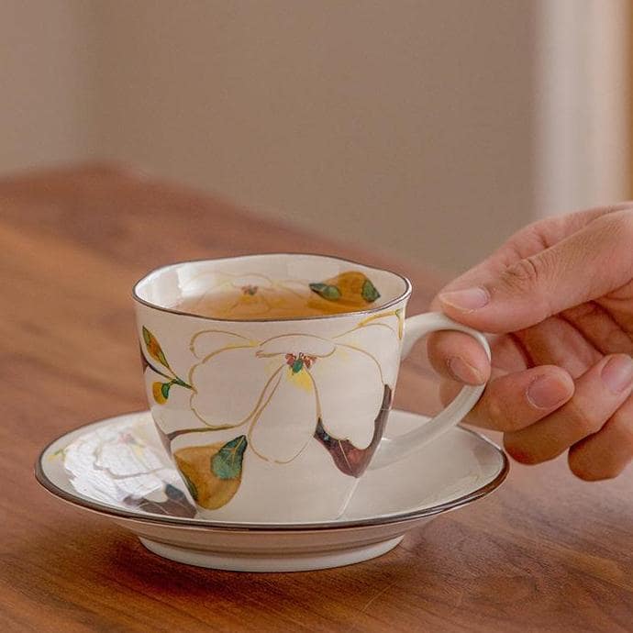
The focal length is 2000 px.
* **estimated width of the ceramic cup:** 8.3 centimetres
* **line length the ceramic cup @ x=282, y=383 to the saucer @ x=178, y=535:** 5.5 centimetres
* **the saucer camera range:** 60.6 centimetres
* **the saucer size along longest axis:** 14.7 centimetres
